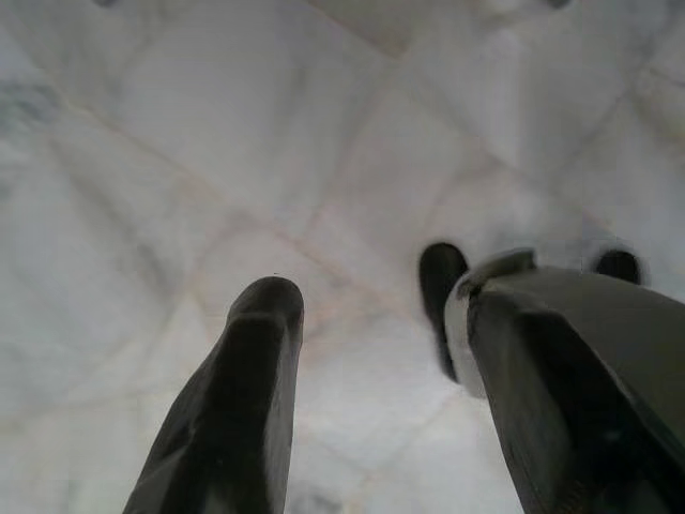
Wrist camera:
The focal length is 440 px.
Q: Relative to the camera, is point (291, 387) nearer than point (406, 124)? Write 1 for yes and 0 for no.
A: 1
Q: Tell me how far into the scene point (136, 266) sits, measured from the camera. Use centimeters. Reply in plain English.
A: It's roughly 66.9 cm from the lens.
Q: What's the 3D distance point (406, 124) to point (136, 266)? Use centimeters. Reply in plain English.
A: roughly 45.4 cm
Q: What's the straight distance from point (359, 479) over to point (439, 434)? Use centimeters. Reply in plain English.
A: Approximately 14.1 cm.
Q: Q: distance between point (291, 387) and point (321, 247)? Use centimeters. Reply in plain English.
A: It's about 55.9 cm.
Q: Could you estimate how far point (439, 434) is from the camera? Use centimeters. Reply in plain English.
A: Around 64.8 cm.
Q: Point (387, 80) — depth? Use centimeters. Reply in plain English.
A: It's 60.9 cm away.
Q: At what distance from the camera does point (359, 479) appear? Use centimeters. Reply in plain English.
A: 66.5 cm, roughly.
